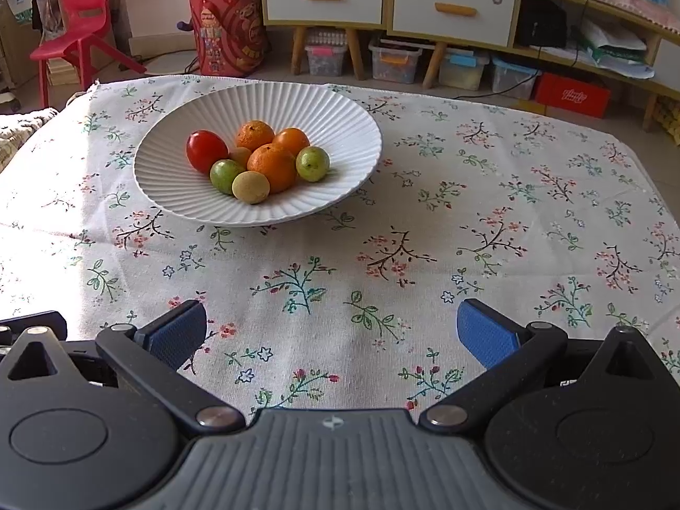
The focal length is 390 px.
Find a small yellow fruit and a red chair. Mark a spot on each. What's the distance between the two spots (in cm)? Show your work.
Small yellow fruit: pixel (251, 187), depth ≈ 28.2 cm
Red chair: pixel (79, 14), depth ≈ 114.9 cm
Offset in the image plane ≈ 120.6 cm
Depth offset = 114.9 − 28.2 = 86.7 cm
Total distance = √(offset in the image plane² + depth offset²) = √(120.6² + 86.7²) = 148.5 cm
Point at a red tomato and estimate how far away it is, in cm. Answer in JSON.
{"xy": [205, 151], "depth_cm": 31.0}
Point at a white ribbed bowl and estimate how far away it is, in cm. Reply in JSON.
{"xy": [335, 129], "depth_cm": 35.6}
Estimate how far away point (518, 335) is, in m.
0.088
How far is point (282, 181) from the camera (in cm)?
30.5
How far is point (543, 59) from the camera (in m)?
1.075
